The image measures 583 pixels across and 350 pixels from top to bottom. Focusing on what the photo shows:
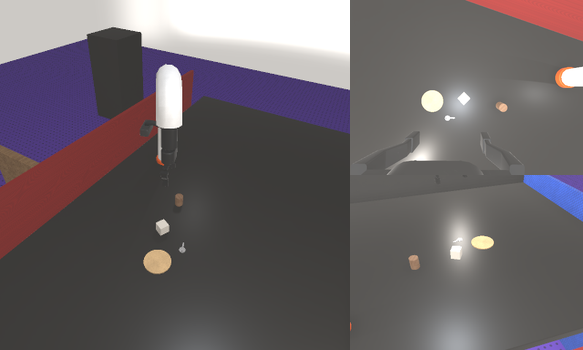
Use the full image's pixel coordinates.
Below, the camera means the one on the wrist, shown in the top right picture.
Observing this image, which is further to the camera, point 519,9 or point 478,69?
point 519,9

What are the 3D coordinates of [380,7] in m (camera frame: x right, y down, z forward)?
(-0.375, -0.347, 0.414)

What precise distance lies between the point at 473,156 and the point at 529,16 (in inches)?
29.92

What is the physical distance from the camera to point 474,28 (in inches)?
16.44

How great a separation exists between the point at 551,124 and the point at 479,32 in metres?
0.52

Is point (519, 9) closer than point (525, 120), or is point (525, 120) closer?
point (525, 120)

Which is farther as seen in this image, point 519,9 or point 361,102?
point 519,9

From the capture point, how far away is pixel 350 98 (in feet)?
1.38

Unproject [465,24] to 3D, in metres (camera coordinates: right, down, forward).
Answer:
(-0.007, -0.278, 0.417)

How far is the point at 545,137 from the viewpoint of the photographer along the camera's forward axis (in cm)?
42.9

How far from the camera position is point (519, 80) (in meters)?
0.42

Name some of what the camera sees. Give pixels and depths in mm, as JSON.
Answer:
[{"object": "cylinder", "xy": [501, 106], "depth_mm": 382}, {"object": "coaster", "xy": [432, 100], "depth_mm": 419}, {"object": "key", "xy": [449, 117], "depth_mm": 422}, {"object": "block", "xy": [463, 98], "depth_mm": 386}]

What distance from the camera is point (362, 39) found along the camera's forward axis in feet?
1.36

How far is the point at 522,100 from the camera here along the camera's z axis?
42.5cm

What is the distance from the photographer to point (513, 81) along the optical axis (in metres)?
0.42

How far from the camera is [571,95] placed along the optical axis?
1.397 feet

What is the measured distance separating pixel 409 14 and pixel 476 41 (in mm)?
315

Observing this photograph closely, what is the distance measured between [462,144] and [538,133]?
1.141ft
